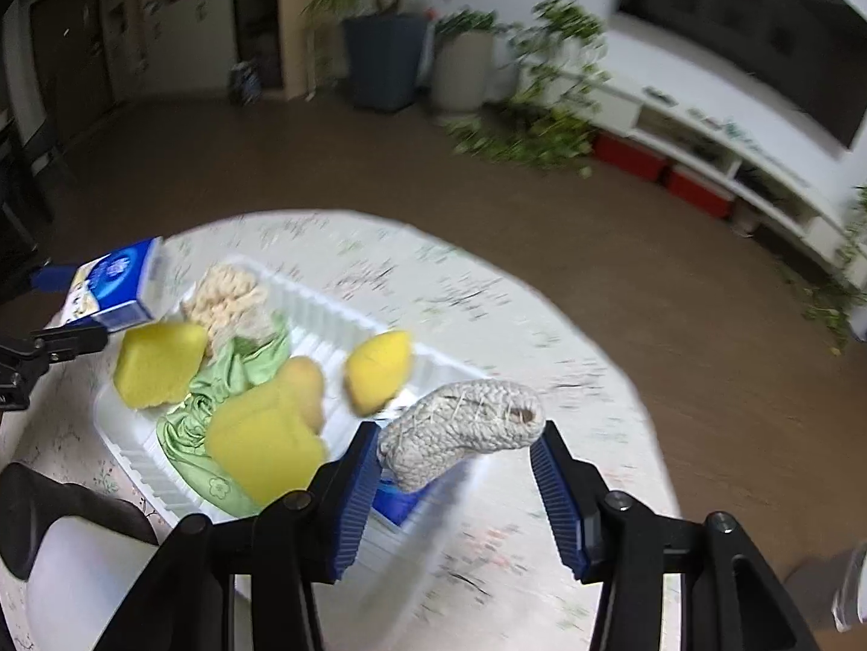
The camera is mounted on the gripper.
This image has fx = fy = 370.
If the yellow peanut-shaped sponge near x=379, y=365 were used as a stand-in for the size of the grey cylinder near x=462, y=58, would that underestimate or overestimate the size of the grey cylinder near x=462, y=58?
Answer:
underestimate
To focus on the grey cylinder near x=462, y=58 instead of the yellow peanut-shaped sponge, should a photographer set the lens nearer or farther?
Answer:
farther
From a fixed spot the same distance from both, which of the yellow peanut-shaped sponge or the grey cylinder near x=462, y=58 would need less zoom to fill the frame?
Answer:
the grey cylinder
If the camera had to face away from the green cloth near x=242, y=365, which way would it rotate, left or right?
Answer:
right
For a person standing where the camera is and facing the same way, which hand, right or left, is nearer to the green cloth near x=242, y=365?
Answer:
left
